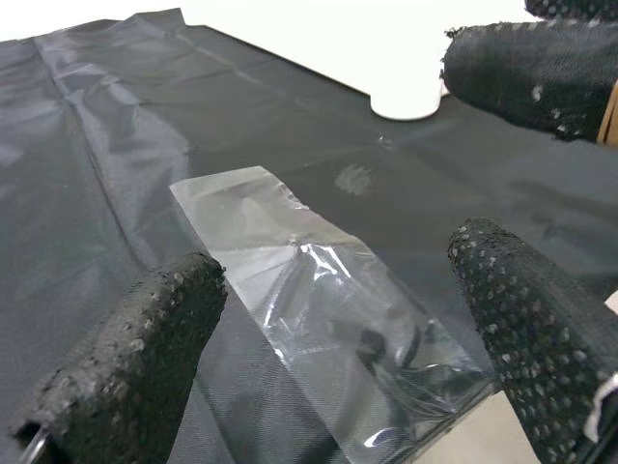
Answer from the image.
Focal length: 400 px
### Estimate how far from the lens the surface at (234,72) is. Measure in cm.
I'd estimate 44.8 cm.

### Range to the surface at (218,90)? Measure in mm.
Maybe 414 mm.

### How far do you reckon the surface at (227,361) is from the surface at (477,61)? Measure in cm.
My estimate is 14.1 cm.

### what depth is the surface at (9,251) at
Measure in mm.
Looks like 235 mm.

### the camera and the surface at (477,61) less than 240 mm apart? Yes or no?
Yes.

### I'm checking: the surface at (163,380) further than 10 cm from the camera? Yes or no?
No.

